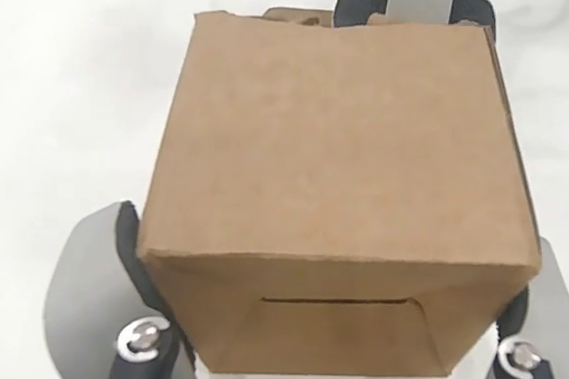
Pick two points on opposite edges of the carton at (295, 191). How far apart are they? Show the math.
Real span ≈ 8.0 cm
Edges: (148, 190), (530, 195)
Apparent span = √((530 − 148)² + (195 − 190)²) = 382 px
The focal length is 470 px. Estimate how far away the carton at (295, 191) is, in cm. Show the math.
Depth = focal length × real span ÷ apparent span = 470 × 8.0 ÷ 382 = 9.8 cm
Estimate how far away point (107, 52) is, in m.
0.24
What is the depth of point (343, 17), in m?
0.17
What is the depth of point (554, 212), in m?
0.20
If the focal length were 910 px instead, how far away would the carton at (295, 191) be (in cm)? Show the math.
Depth = focal length × real span ÷ apparent span = 910 × 8.0 ÷ 382 = 19.1 cm
